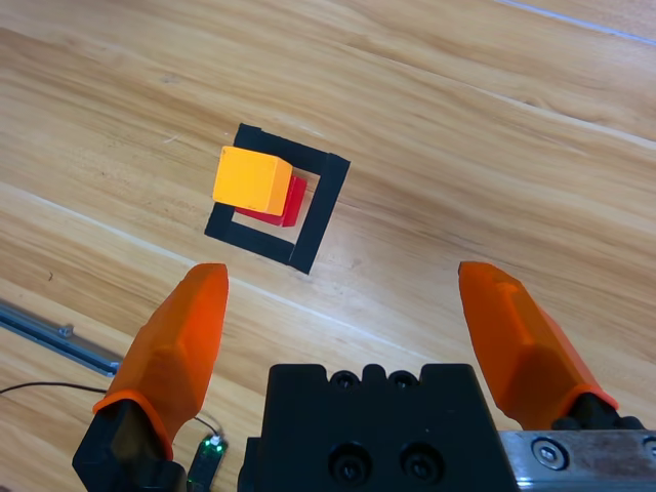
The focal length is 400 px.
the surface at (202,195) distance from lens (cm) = 36
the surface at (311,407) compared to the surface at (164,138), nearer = surface at (311,407)
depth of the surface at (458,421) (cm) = 7
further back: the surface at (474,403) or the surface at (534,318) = surface at (534,318)
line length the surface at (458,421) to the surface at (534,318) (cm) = 5
